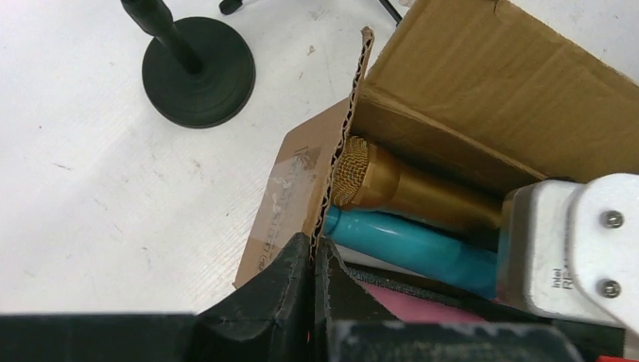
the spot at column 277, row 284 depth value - 9.5 centimeters.
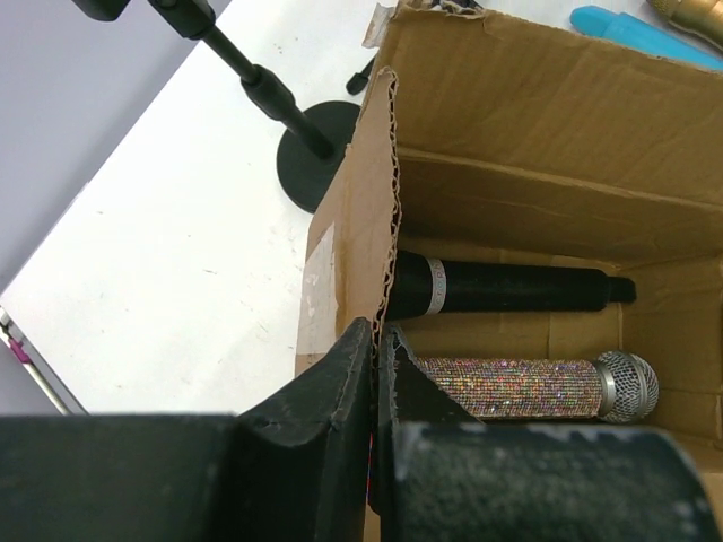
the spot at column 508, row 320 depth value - 35.5 centimeters.
